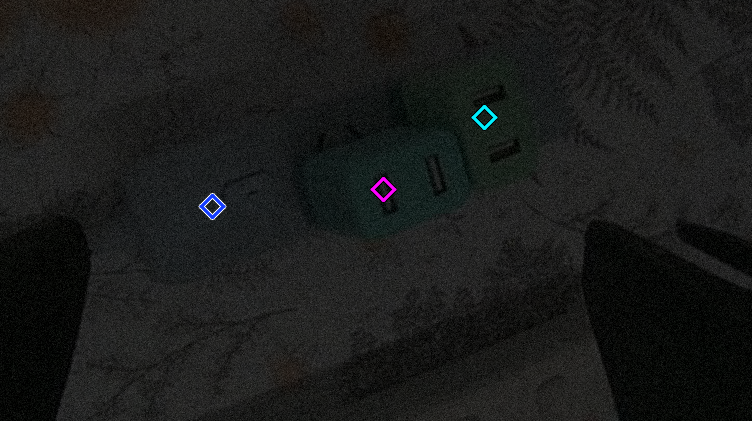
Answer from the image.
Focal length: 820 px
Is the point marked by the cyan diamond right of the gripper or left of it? Right
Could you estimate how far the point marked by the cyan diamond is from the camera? 25.6 centimeters
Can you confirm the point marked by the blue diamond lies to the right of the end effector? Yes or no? No
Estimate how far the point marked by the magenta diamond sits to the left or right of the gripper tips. 1.5 centimeters right
